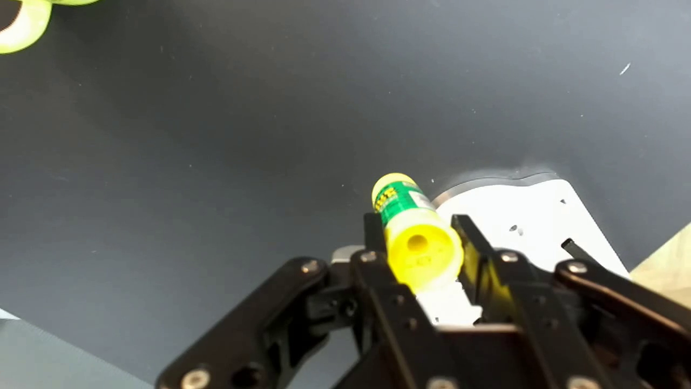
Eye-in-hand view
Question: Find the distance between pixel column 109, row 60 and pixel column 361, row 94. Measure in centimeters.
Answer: 20 centimetres.

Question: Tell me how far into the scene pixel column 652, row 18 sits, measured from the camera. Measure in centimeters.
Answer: 31 centimetres.

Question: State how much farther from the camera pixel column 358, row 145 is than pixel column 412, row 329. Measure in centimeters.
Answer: 25 centimetres.

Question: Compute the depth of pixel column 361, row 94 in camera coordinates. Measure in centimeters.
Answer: 33 centimetres.

